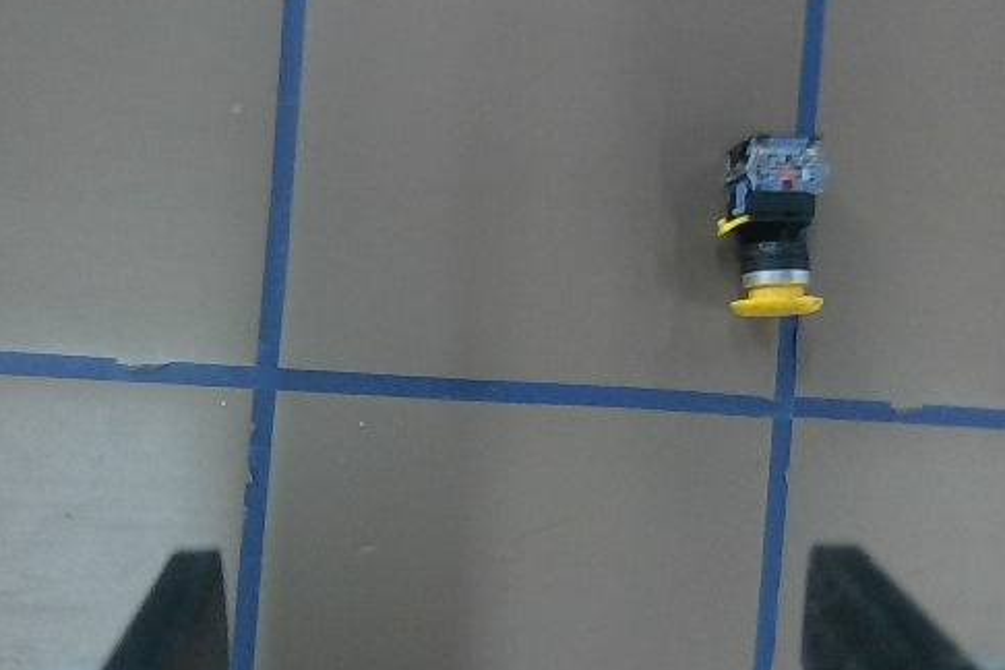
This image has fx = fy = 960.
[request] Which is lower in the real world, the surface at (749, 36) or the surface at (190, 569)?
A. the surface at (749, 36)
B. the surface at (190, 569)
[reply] A
